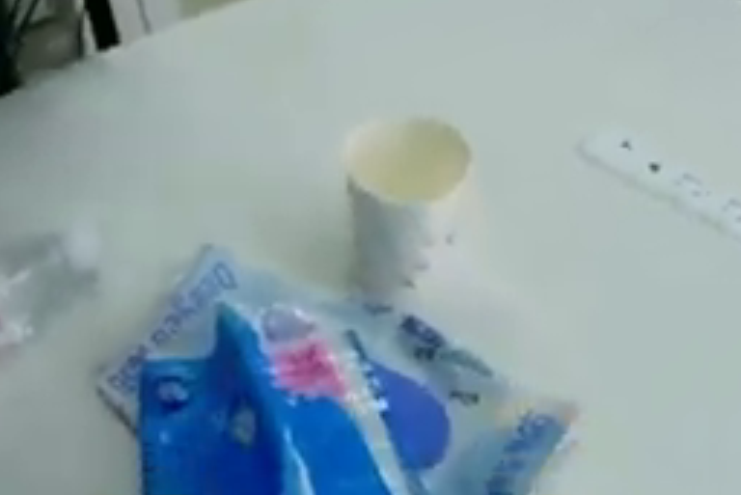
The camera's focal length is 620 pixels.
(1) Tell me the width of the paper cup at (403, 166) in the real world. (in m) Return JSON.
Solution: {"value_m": 0.054}
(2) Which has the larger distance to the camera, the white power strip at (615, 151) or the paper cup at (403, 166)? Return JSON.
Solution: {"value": "white power strip"}
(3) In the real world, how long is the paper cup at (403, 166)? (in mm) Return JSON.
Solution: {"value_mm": 90}
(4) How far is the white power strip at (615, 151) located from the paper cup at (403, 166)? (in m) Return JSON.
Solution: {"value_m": 0.225}
